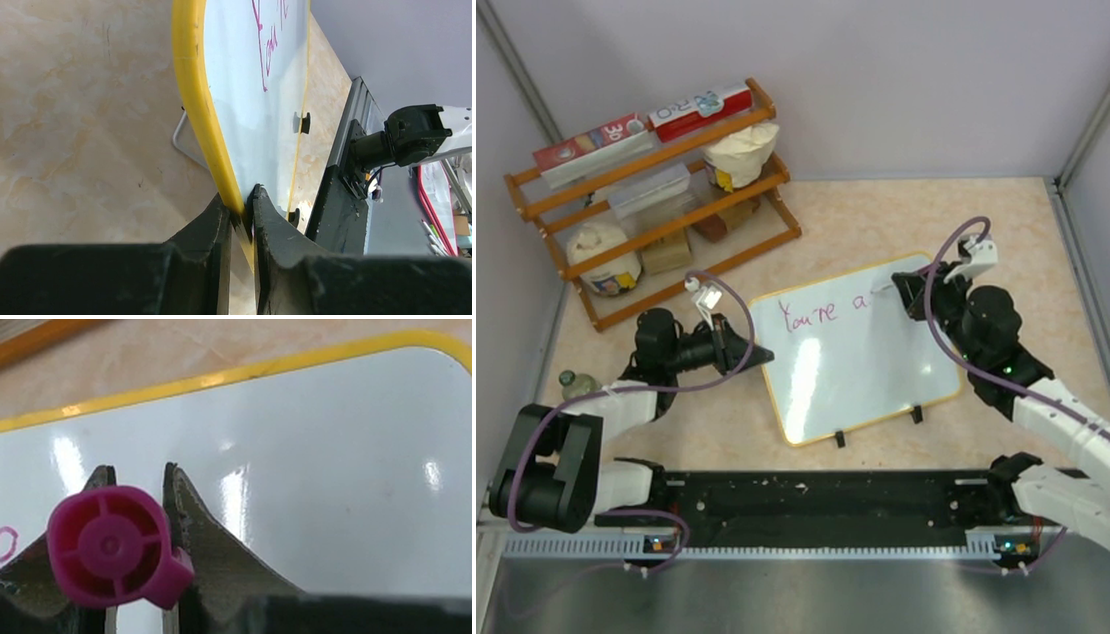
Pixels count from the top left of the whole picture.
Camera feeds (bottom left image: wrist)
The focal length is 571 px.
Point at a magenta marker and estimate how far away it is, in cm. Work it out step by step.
Location: (109, 547)
Endpoints: (48, 547), (173, 547)
Span in pixels = 173 - 48 = 125 px
Real span ≈ 1.7 cm
Depth = focal length * real span / span in pixels = 571 * 1.7 / 125 = 7.8 cm
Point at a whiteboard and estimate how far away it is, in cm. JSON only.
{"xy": [334, 470], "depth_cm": 20.0}
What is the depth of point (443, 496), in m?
0.187
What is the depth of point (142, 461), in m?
0.228
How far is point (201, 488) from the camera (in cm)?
21.9
